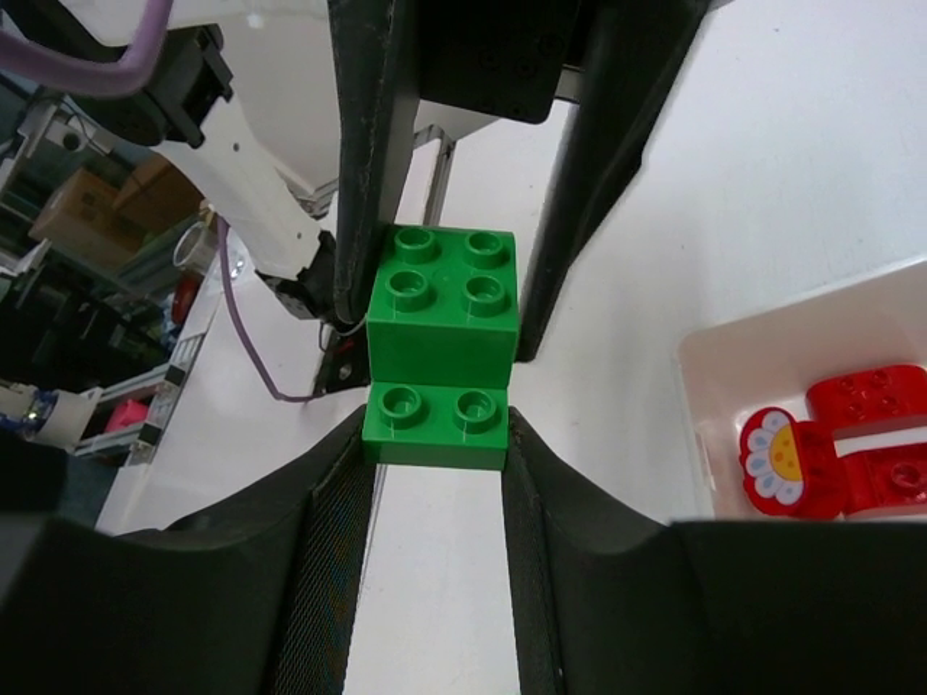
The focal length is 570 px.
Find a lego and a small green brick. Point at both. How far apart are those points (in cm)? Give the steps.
Lego: at (874, 401), depth ≈ 31.8 cm
Small green brick: at (416, 426), depth ≈ 12.4 cm
Gap across the image ≈ 24.3 cm
Depth gap = 31.8 - 12.4 = 19.4 cm
Total distance = √(gap across the image² + depth gap²) = √(24.3² + 19.4²) = 31.1 cm
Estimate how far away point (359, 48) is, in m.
0.111
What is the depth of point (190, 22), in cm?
29.6
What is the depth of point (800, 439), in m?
0.310
